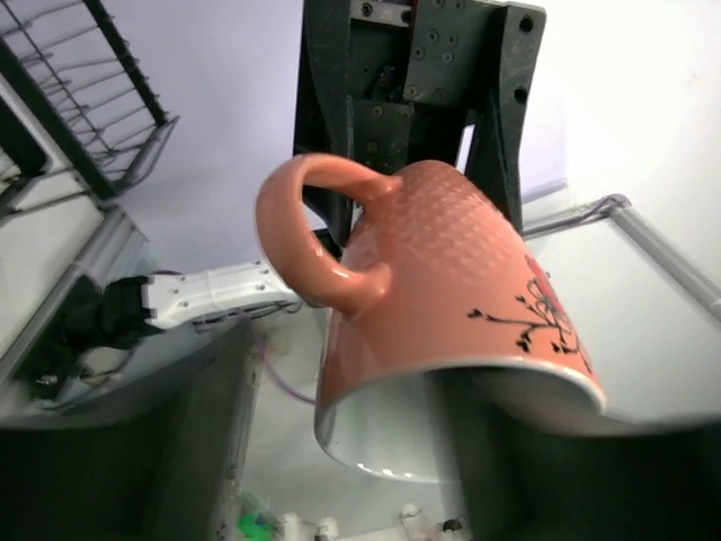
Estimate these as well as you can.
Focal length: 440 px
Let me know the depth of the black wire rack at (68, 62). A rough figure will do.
66 cm.

